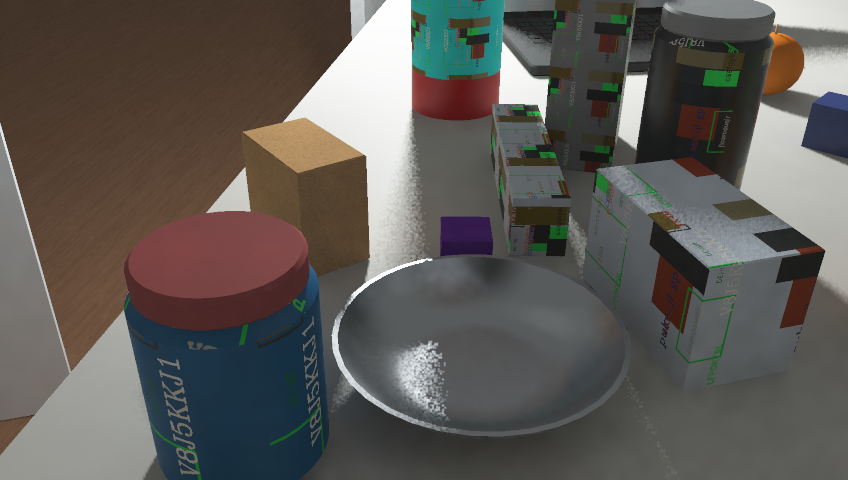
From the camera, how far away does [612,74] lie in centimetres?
60.2

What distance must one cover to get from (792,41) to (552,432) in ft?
1.918

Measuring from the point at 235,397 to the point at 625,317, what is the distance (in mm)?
244

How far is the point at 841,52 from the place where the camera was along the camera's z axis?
950 millimetres

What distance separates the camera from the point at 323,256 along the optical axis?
0.501 m

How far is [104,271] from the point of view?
6.618ft

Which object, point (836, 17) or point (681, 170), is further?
point (836, 17)

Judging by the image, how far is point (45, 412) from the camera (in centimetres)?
39.5

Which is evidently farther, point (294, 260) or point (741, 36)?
point (741, 36)

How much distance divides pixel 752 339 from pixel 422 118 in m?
0.423

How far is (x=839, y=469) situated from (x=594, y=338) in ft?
0.426

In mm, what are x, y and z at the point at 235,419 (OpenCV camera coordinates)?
(-77, 73, 316)

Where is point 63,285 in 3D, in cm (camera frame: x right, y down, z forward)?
(-90.9, 11.5, 195.9)

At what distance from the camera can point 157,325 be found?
11.91 inches

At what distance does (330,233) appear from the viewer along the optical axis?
1.630ft

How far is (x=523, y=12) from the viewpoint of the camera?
103.7 centimetres

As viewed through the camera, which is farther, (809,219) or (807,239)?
(809,219)
